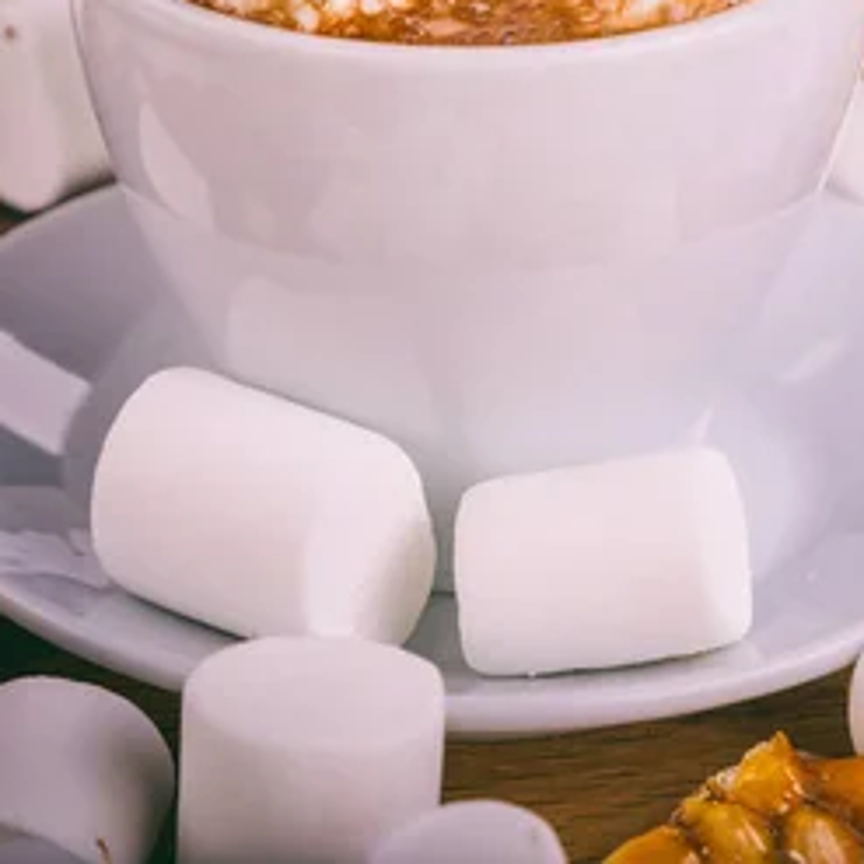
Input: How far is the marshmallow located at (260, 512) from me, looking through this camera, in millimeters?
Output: Roughly 419 mm from the viewpoint.
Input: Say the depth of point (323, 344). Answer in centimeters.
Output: It's 43.4 cm away.
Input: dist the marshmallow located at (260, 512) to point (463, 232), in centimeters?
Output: About 3.5 cm apart.
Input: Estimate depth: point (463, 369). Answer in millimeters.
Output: The camera is 434 mm from point (463, 369).
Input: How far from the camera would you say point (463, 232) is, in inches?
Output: About 16.6 in from the camera.
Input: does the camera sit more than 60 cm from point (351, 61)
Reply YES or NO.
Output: NO
